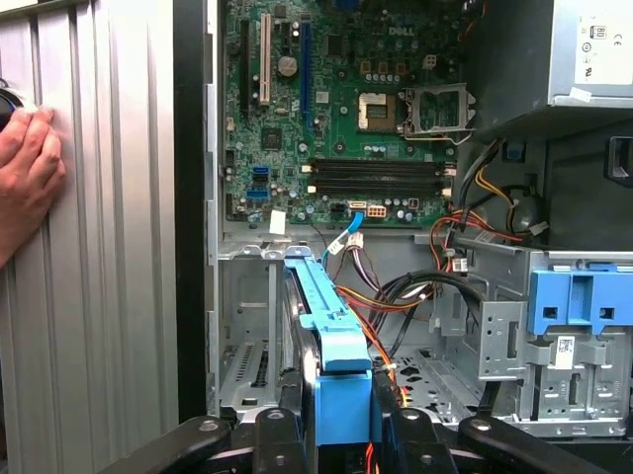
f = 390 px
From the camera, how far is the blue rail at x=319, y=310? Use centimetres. Its depth is about 17.6 centimetres.
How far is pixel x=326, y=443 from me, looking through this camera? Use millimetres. Approximately 133 millimetres.
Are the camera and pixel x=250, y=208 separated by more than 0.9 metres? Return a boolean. False
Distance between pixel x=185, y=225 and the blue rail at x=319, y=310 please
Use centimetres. Best guess: 12.9 centimetres.
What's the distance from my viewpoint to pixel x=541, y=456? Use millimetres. It's 90 millimetres away.
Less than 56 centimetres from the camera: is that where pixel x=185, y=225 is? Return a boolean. True
